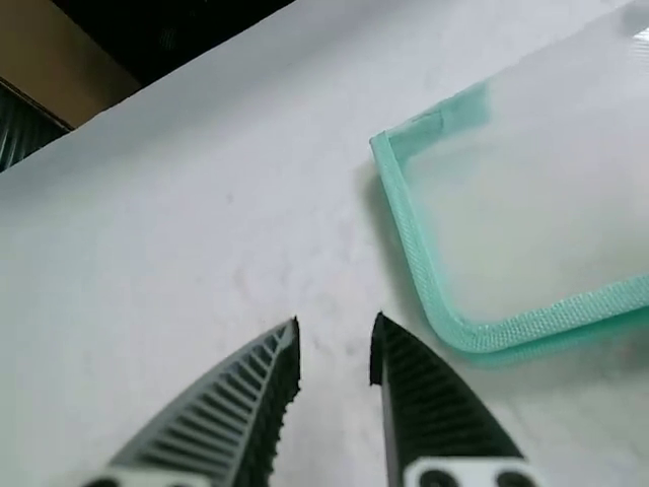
1. Camera distance of the spot at (593,471) in metres? Reply in plain English.
Around 0.147 meters.
2. distance from camera to the spot at (572,326) in metres? Reply in plain English.
0.153 meters, roughly.
3. Measure the straight-line distance from the spot at (570,356) to the spot at (557,149). Use metres. Reply in plain English.
I get 0.102 meters.
4. How much further away from here is the spot at (335,18) than the spot at (557,149) in metres? Reply in plain English.
Around 0.134 meters, I think.
5. Is the spot at (377,120) nearer than 0.2 meters to the camera or not?
No.
